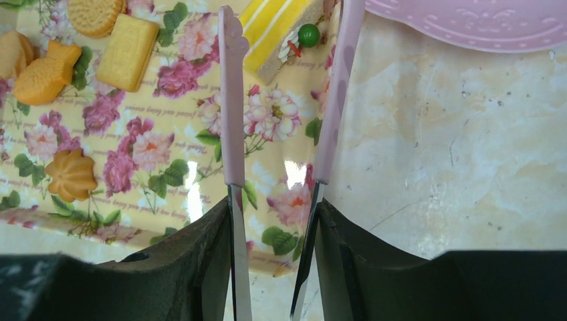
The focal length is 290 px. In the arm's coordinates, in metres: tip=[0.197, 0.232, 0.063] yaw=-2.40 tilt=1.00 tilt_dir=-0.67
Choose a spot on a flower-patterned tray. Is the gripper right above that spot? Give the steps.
Flower-patterned tray: pixel (146, 132)
Where the gripper would land: (294, 200)
Gap right in the picture ≈ -0.114 m
Gap up in the picture ≈ 0.052 m
Picture right, in the arm's axes = (cos(yaw), sin(yaw)) = (cos(-2.40), sin(-2.40)) = (-0.737, -0.675)
Picture up, in the arm's axes = (-sin(yaw), cos(yaw)) = (0.675, -0.737)
Move = gap right × picture right + gap up × picture up = -0.114 × (-0.737, -0.675) + 0.052 × (0.675, -0.737) = (0.119, 0.039) m
New position = tip + move = (0.197, 0.232) + (0.119, 0.039) = (0.316, 0.271) m
Distance to move = √(0.119² + 0.039²) = 0.125 m
Lined up (within 0.02 m)? 0.125 ≥ 0.02, so no
